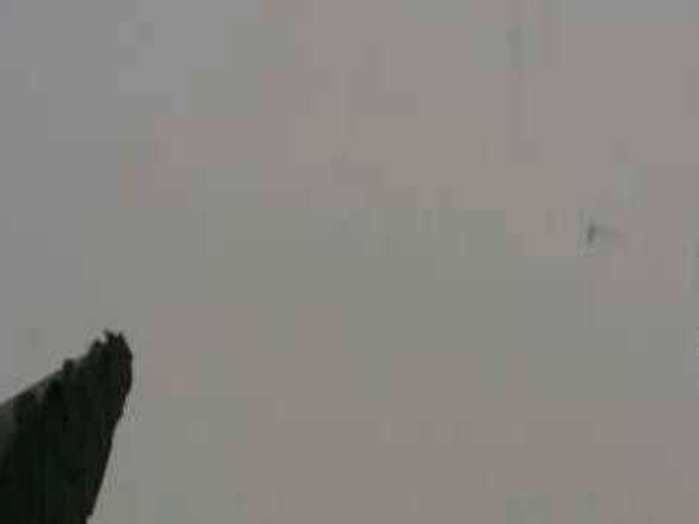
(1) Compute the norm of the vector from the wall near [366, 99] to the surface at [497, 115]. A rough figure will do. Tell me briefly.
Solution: 10 cm or so.
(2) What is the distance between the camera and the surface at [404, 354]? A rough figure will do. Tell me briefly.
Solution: 58 cm.
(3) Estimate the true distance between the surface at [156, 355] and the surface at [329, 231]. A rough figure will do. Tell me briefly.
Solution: Close to 17 cm.
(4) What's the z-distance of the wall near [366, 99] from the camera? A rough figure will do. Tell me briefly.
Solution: Close to 58 cm.
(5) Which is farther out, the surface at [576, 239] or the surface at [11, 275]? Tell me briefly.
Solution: the surface at [11, 275]
